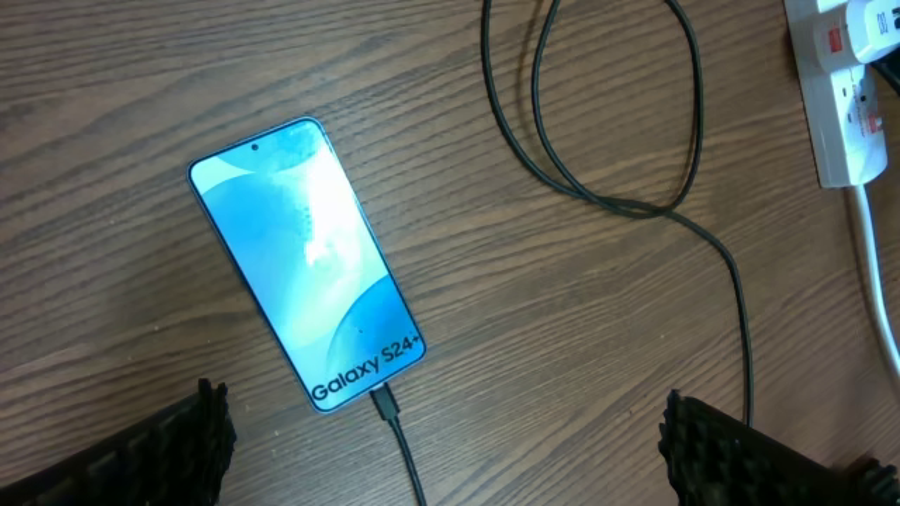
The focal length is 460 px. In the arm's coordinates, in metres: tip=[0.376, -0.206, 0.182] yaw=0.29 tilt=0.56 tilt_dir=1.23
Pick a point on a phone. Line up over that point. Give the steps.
Phone: at (273, 190)
Spot straight below the gripper: (340, 305)
Error right in the picture ≈ -0.036 m
Error up in the picture ≈ 0.065 m
Picture right, in the arm's axes = (cos(yaw), sin(yaw)) = (cos(0.29), sin(0.29)) = (0.958, 0.286)
Picture up, in the arm's axes = (-sin(yaw), cos(yaw)) = (-0.286, 0.958)
Move = error right × picture right + error up × picture up = -0.036 × (0.958, 0.286) + 0.065 × (-0.286, 0.958) = (-0.053, 0.052) m
New position = tip + move = (0.376, -0.206) + (-0.053, 0.052) = (0.323, -0.154) m
Length of the move = √((-0.053)² + 0.052²) = 0.074 m
Already lined up (within 0.02 m)? 0.074 ≥ 0.02, so no
